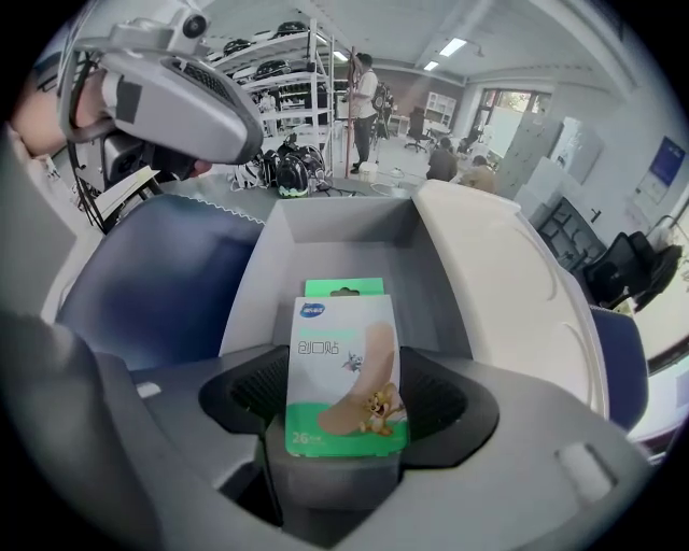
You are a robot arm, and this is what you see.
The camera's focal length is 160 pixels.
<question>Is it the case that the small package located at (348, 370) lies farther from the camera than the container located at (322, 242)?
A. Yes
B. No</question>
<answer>B</answer>
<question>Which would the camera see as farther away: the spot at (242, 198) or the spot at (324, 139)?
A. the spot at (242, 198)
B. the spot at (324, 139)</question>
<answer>B</answer>
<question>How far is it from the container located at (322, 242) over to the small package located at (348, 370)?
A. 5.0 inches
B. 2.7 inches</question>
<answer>A</answer>
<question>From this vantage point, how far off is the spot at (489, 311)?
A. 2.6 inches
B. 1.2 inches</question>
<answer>A</answer>
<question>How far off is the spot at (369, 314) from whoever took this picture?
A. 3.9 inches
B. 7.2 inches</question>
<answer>A</answer>
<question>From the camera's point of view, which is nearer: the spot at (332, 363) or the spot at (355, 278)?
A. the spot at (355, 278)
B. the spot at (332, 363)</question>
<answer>B</answer>
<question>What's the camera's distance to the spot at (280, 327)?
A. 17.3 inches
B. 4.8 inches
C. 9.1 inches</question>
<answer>B</answer>
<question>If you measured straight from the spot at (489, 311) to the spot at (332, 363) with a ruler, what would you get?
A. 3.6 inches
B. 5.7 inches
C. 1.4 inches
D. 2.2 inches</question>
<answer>A</answer>
